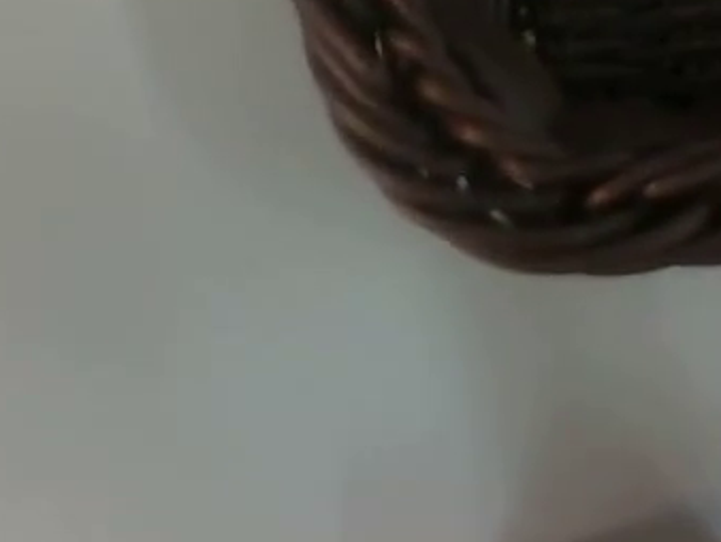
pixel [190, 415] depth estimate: 22 centimeters
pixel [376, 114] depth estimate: 16 centimeters
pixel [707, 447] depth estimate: 22 centimeters
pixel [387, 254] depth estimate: 23 centimeters
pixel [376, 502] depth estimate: 22 centimeters
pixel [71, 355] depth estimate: 22 centimeters
